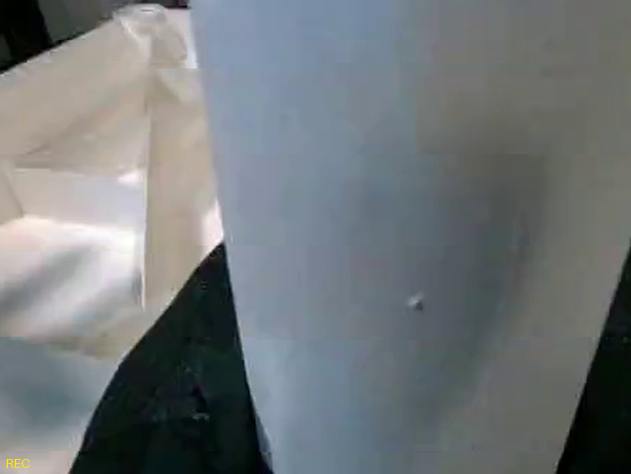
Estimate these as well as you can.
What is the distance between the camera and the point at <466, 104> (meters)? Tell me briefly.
Maybe 0.043 m.

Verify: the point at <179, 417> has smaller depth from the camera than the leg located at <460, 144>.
nope

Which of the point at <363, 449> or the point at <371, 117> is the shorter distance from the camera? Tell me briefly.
The point at <371, 117> is closer to the camera.

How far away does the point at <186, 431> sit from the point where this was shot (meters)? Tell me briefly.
0.066 m from the camera.

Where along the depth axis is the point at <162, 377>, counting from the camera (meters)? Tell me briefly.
The depth is 0.071 m.

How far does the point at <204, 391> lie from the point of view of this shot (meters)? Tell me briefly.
Close to 0.069 m.

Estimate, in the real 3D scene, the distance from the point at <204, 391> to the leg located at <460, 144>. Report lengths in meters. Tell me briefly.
It's about 0.043 m.

